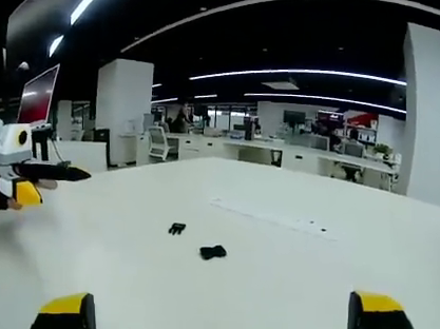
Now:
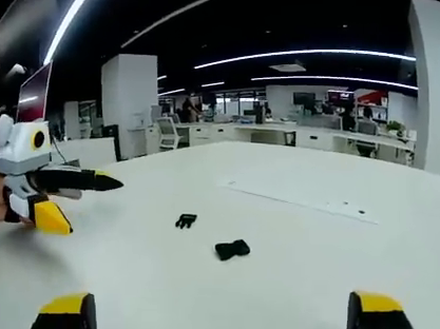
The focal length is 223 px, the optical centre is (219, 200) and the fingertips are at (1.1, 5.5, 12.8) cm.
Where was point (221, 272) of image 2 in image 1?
[205, 276]
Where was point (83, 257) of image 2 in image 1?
[76, 257]
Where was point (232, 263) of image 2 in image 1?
[214, 265]
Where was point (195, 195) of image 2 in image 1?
[184, 207]
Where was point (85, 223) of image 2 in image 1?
[79, 224]
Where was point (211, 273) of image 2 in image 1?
[196, 277]
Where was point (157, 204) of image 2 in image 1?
[149, 212]
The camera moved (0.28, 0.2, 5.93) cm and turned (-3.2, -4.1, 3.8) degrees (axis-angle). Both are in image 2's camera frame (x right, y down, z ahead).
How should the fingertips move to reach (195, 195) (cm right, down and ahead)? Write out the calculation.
Same point in image 1: (184, 207)
Lens distortion: small
With the camera's turn undone = (184, 207) rotated by (3.2, 4.1, -3.8) degrees = (200, 196)
Disparity in x = 200 - 195 = 5 px, too small to triangulate
Depth ≈ 36.8 cm
Right of the camera = (x - centre x) · depth / focal length = (195 - 219) · 36.8 / 223 = -4.0 cm
Down from the camera = (y - centre y) · depth / focal length = (195 - 200) · 36.8 / 223 = -0.8 cm
Offset = (right, down, depth) - fingertips = (-4.0, -0.8, 36.8) - (1.1, 5.5, 12.8) = (-5.1, -6.3, 24.0) cm
Between the fingers? no
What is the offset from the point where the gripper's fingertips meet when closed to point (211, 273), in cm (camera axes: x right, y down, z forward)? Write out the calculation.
Same point in image 1: (196, 277)
Lens distortion: small
With the camera's turn undone = (196, 277) rotated by (3.2, 4.1, -3.8) degrees = (217, 264)
Disparity in y = 264 - 273 = -9 px, too small to triangulate
Depth ≈ 18.9 cm
Right of the camera ≈ -0.7 cm
Down from the camera ≈ 6.4 cm
Offset = (right, down, depth) - fingertips = (-0.7, 6.4, 18.9) - (1.1, 5.5, 12.8) = (-1.8, 0.9, 6.1) cm
Between the fingers? no
